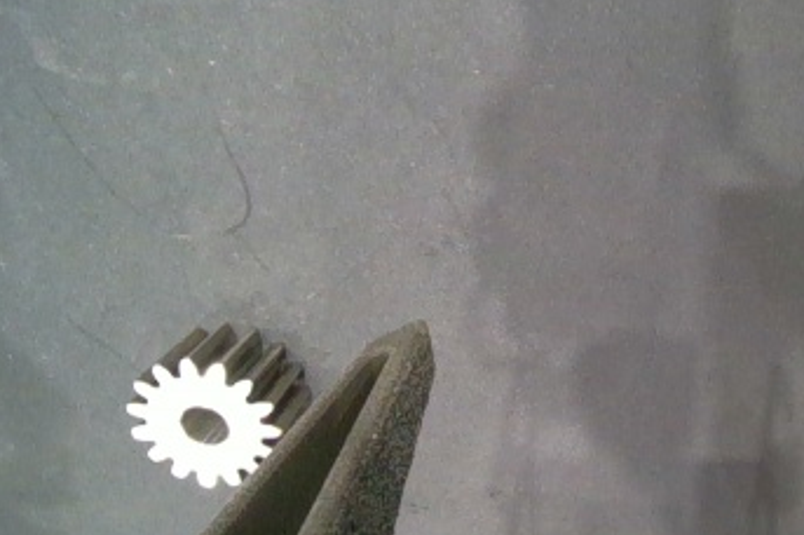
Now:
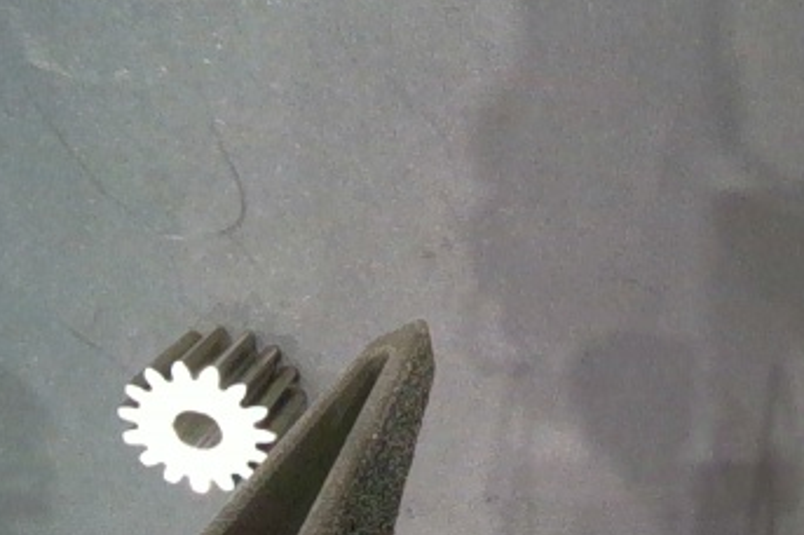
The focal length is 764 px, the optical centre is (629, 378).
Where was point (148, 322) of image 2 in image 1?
[156, 320]
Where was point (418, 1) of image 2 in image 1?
[420, 2]
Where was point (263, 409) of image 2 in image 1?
[269, 405]
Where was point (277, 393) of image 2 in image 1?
[283, 388]
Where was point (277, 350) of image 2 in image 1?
[282, 347]
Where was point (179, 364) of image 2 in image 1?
[186, 361]
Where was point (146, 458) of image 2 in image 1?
[154, 454]
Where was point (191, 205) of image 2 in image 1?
[197, 204]
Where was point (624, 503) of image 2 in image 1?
[626, 498]
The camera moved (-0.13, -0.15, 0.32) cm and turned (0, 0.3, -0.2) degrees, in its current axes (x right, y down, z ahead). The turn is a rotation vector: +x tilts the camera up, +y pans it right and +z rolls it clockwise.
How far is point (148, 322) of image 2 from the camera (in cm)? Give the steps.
Match in image 1: (156, 320)
Lens distortion: small
Without the rotation = (156, 320) rotated by (0, -0.3, 0.2) degrees = (151, 318)
Disparity in y = 318 - 322 = -4 px, too small to triangulate
Depth: about 26.6 cm
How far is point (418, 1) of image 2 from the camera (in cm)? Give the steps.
Match in image 1: (420, 2)
Lens distortion: small
Without the rotation = (420, 2) rotated by (0, -0.3, 0.2) degrees = (417, 1)
Disparity in x = 417 - 418 = -1 px, too small to triangulate
Depth: about 22.3 cm
